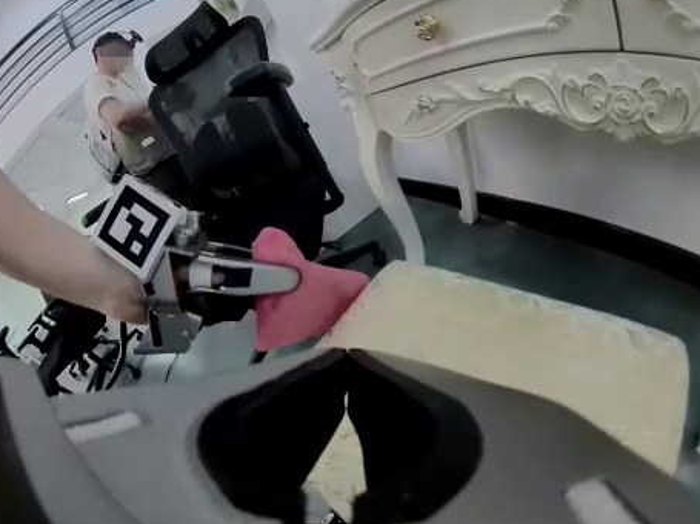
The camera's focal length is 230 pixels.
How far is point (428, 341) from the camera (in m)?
0.194
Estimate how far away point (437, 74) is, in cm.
27.2
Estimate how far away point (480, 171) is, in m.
0.809
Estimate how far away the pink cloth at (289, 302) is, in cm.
25.3
